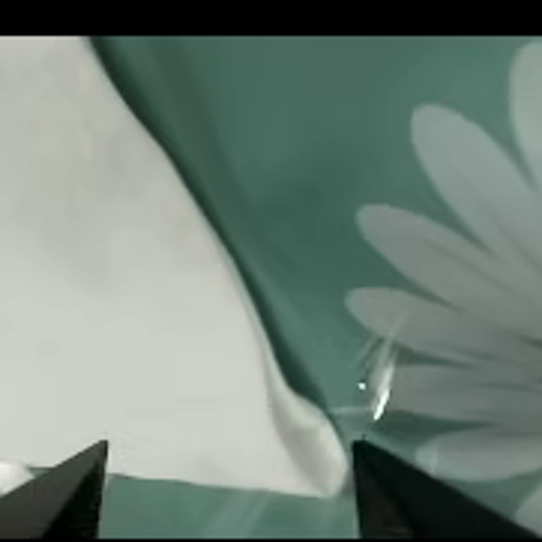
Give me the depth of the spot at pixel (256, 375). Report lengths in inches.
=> The depth is 6.8 inches.
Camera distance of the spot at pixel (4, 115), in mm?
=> Close to 172 millimeters.
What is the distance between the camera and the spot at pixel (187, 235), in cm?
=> 16.1 centimeters from the camera.
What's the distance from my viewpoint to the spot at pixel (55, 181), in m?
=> About 0.174 meters from the camera.
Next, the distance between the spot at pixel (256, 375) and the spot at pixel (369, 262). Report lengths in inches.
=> Around 1.9 inches, point to point.
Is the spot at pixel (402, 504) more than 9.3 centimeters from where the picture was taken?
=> yes
